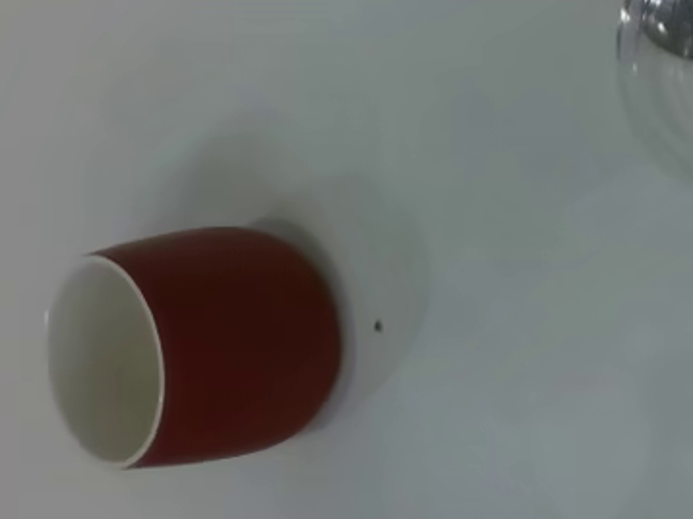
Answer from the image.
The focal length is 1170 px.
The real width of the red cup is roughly 11.3 cm.
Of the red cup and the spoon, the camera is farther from the red cup.
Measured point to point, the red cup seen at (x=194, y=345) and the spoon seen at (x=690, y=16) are 20.3 cm apart.
